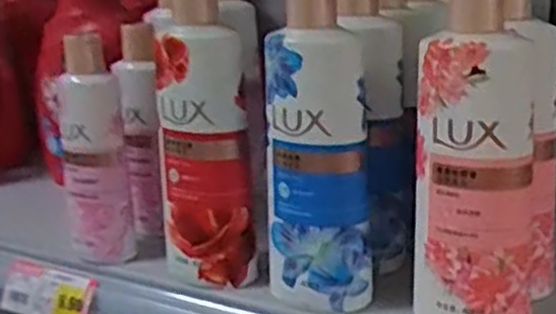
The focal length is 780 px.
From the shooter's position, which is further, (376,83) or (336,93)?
(376,83)

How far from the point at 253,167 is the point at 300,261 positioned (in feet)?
0.247

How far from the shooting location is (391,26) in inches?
20.47

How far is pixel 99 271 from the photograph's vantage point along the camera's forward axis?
60.1cm

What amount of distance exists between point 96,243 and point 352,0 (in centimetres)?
26.4

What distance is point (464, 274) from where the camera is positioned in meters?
0.458

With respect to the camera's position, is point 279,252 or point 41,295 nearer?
point 279,252

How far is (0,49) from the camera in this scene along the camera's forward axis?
33.50 inches

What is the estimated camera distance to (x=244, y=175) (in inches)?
21.28

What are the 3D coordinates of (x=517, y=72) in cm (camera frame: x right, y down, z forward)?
(13.1, -4.6, 42.7)

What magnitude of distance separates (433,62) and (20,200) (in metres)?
0.535

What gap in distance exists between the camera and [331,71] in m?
0.458

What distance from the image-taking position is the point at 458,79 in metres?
0.428

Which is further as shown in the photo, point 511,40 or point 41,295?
point 41,295

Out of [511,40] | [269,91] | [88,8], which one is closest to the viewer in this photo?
[511,40]

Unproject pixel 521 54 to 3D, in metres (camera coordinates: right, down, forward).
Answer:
(0.133, -0.056, 0.426)

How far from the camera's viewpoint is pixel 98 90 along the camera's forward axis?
0.562 metres

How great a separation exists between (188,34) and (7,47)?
17.06 inches

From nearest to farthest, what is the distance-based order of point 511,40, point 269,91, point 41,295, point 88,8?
point 511,40 → point 269,91 → point 41,295 → point 88,8

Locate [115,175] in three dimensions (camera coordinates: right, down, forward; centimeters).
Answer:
(-12.2, 1.4, 58.8)

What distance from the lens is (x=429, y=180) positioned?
458 mm

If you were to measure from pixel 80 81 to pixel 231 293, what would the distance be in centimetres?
18.6

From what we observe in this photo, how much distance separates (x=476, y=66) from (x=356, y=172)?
10.6cm
